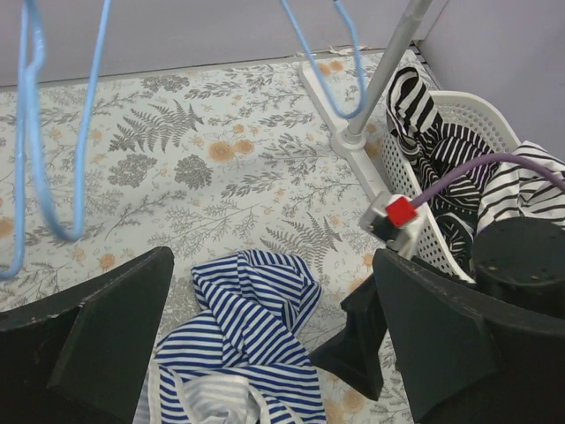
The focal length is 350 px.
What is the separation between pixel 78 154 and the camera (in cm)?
50.4

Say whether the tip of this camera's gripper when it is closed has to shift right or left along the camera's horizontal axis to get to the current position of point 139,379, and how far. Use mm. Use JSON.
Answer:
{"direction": "left", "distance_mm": 45}

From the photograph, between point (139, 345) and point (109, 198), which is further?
point (109, 198)

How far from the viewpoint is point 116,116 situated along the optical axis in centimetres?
55.6

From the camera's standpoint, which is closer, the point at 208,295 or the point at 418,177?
the point at 208,295

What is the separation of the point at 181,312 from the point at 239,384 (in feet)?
0.42

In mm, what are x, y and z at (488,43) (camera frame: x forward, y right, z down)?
(675, 421, -338)

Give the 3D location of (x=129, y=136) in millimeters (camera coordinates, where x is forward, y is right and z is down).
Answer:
(544, -231, -124)

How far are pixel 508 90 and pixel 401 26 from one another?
0.40 meters

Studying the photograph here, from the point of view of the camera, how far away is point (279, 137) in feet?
1.97

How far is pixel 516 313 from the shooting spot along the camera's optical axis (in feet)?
0.26

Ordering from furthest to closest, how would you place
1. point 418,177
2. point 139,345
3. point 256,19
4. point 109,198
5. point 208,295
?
1. point 256,19
2. point 418,177
3. point 109,198
4. point 208,295
5. point 139,345

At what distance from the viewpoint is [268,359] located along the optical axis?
1.315 ft

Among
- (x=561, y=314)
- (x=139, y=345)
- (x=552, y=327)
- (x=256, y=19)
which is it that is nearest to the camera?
(x=552, y=327)

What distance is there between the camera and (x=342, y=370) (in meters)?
0.32

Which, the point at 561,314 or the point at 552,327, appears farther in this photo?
the point at 561,314

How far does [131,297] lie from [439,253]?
1.511ft

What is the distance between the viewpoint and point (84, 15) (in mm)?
503

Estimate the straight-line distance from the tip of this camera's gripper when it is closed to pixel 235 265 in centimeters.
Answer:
29.9

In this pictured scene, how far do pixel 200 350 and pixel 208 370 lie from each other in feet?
0.09

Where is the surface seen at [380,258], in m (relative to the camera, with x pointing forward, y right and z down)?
(0.146, 0.044, 0.018)

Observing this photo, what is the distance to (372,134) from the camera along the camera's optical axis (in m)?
0.64

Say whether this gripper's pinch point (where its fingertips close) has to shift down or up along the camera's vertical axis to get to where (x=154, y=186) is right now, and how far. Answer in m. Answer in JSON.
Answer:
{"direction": "up", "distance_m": 0.060}

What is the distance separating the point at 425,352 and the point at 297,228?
1.417ft

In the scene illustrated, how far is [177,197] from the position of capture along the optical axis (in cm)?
51.6

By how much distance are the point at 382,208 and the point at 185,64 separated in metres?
0.52

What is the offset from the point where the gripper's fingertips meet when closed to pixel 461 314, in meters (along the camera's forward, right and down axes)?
(-0.069, 0.045, 0.005)
